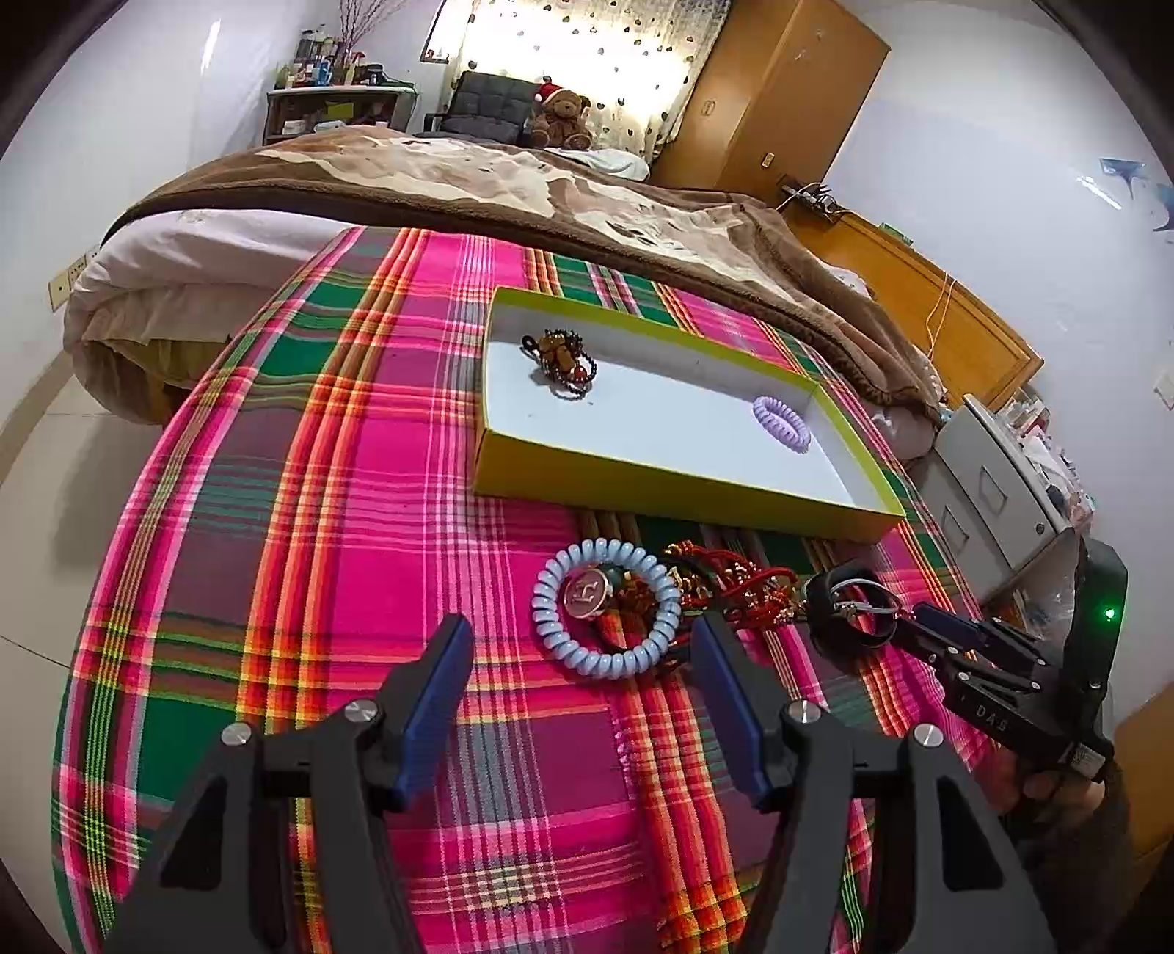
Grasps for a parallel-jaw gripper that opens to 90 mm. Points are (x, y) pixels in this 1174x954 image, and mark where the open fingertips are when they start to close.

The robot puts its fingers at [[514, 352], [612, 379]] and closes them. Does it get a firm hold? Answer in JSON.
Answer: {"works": true}

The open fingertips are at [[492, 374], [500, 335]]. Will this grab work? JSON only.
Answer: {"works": false, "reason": "misses"}

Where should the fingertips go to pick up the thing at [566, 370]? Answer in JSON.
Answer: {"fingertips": [[507, 355], [616, 376]]}

